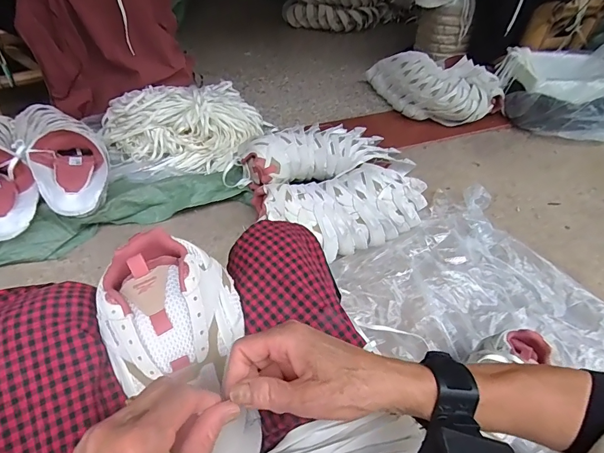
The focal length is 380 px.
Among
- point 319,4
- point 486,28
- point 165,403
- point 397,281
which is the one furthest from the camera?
point 319,4

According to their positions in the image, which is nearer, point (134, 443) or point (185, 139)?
point (134, 443)

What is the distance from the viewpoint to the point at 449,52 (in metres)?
1.387

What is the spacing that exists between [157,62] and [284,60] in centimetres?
61.9

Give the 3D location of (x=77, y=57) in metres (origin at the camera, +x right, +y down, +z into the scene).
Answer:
(-0.628, -0.473, 1.075)

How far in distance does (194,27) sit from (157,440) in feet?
6.482

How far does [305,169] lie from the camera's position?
0.987 metres

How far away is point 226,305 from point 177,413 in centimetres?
16.3

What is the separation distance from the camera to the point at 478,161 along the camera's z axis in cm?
119.0

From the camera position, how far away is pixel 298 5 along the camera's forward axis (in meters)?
1.773

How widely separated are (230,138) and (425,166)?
592 mm

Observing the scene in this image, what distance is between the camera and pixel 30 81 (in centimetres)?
108.2

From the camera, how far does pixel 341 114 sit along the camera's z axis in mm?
1313

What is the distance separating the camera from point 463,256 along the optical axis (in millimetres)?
937

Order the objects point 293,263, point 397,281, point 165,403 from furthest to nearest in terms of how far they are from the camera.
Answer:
point 397,281 → point 293,263 → point 165,403

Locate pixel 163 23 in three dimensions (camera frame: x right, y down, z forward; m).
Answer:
(-0.410, -0.598, 1.135)

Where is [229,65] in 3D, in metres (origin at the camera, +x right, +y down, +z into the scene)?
(-0.290, -0.646, 1.539)

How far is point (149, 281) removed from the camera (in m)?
0.367

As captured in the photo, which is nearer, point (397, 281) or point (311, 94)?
point (397, 281)

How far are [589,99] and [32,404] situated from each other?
1505 mm

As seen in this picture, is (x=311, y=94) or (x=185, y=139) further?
(x=311, y=94)

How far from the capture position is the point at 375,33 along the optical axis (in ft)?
6.141

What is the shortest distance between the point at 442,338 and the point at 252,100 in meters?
0.967
